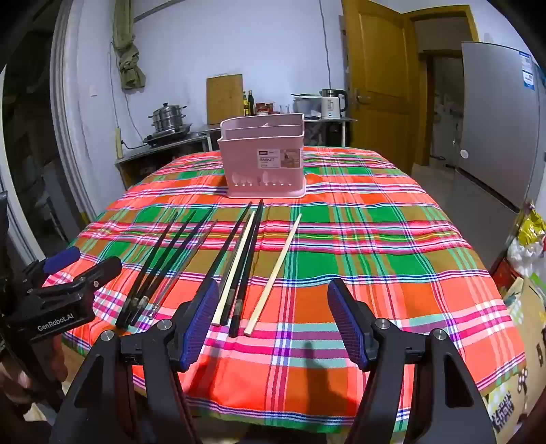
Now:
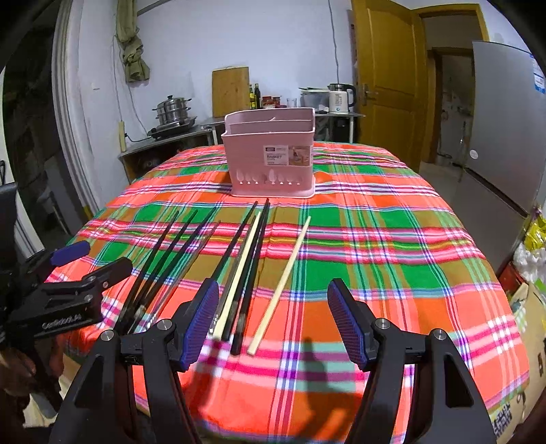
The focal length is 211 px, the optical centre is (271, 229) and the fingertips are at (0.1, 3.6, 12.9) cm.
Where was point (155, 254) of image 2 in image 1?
[156, 251]
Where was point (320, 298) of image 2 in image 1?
[311, 284]
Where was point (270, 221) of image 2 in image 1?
[264, 219]
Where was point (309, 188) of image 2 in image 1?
[300, 189]
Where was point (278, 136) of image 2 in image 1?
[270, 141]
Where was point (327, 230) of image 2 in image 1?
[317, 225]
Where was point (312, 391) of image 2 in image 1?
[306, 367]
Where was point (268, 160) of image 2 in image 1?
[261, 163]
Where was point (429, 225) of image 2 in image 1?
[415, 219]
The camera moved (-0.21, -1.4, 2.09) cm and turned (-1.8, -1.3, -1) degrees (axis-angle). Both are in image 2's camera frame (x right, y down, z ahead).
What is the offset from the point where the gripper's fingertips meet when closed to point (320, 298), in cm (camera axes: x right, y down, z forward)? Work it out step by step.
Same point in image 1: (311, 284)
Lens distortion: too large to triangulate
Depth by eye ≈ 18.3 cm
Right of the camera ≈ 4.5 cm
Down from the camera ≈ 6.4 cm
From the fingertips = (right, down, depth) - fingertips = (4.5, 6.4, 18.3) - (0.1, 3.6, 12.9) = (4.4, 2.8, 5.4) cm
Would closing now pinch that exact spot? no
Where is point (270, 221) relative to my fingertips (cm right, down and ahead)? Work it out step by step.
Same point in image 1: (264, 219)
Lens distortion: small
Corrected for the turn = (264, 219) rotated by (1.8, 1.3, 1) degrees = (269, 212)
Disparity in y = 212 - 221 = -9 px, too small to triangulate
Depth by eye ≈ 29.1 cm
Right of the camera = (x - centre x) · depth / focal length = (270 - 271) · 29.1 / 211 = -0.1 cm
Down from the camera = (y - centre y) · depth / focal length = (221 - 229) · 29.1 / 211 = -1.1 cm
From the fingertips = (right, down, depth) - fingertips = (-0.1, -1.1, 29.1) - (0.1, 3.6, 12.9) = (-0.2, -4.7, 16.2) cm
Would closing now pinch that exact spot? no
